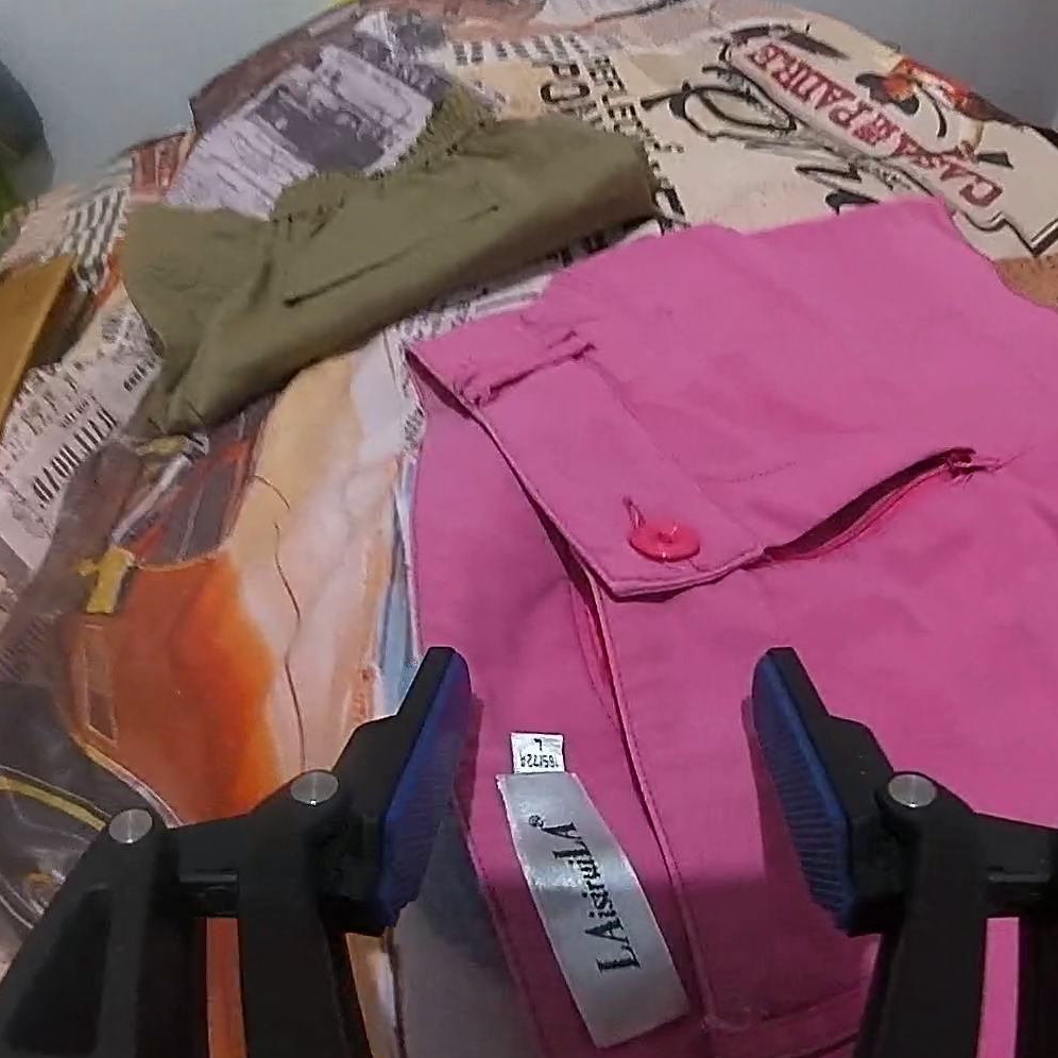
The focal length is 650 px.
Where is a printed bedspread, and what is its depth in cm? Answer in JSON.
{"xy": [266, 559], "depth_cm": 20.7}
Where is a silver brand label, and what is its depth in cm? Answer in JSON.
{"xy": [595, 909], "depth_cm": 9.9}
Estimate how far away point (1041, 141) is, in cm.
39.1
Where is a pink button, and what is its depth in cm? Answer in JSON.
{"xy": [661, 543], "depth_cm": 15.6}
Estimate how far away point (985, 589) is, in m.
0.158
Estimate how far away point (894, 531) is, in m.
0.169
